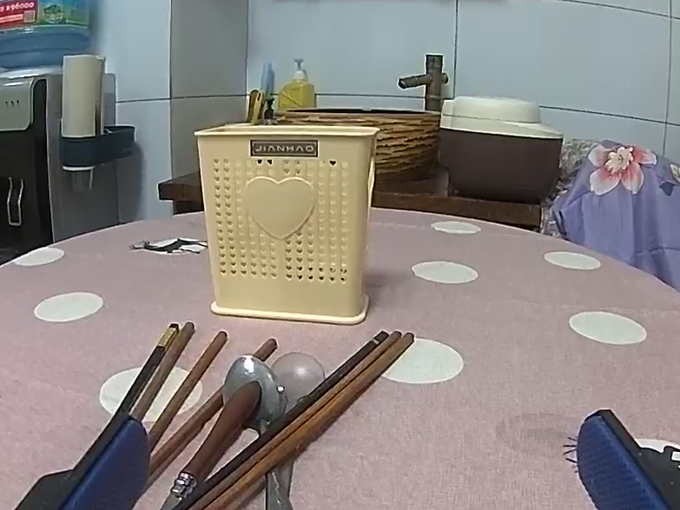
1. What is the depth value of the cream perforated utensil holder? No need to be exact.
Around 41 cm.
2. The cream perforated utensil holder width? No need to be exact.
Around 13 cm.
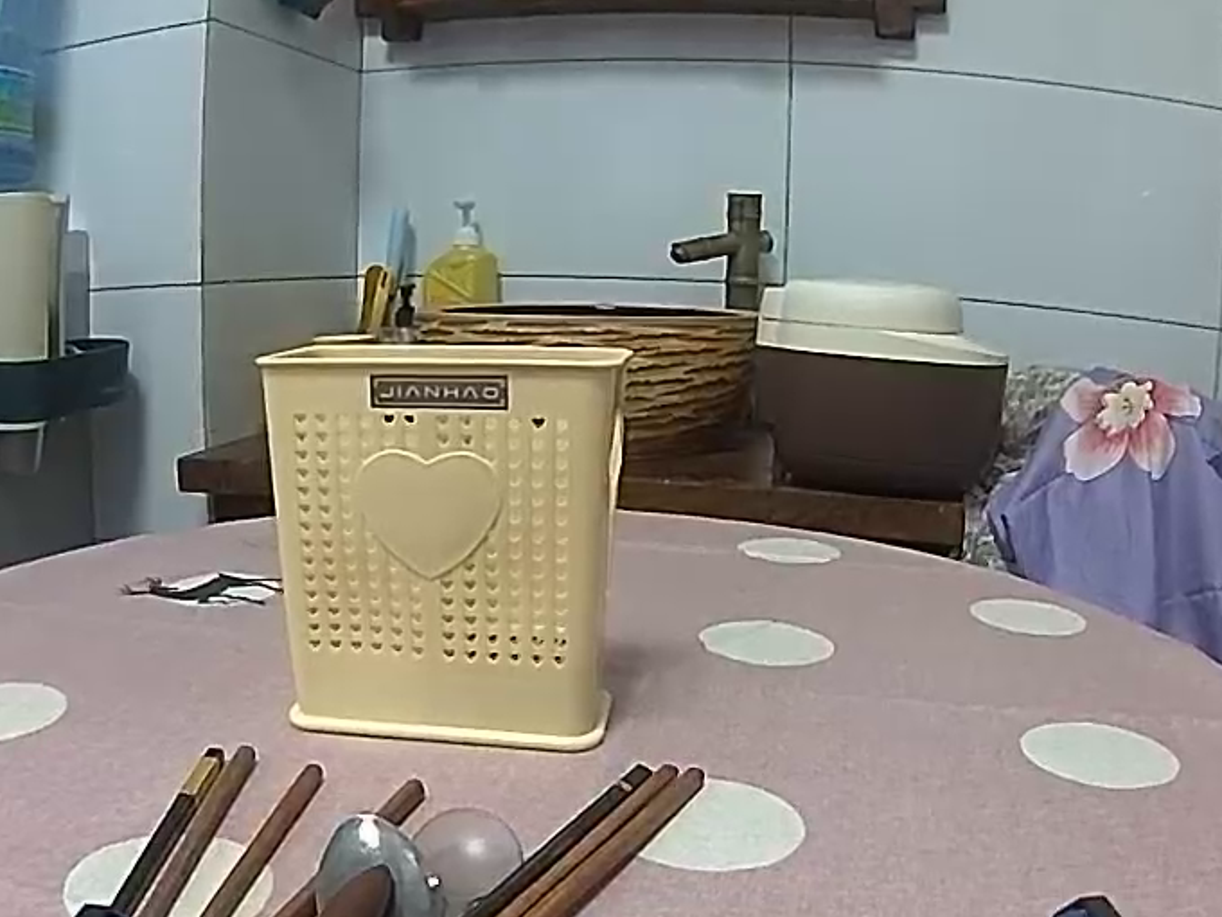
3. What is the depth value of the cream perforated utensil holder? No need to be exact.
Around 41 cm.
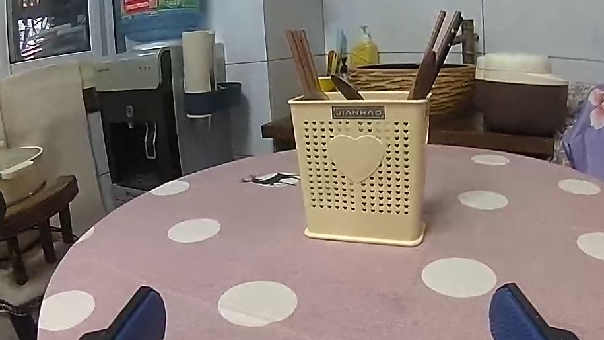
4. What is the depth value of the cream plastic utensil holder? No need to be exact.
Around 40 cm.
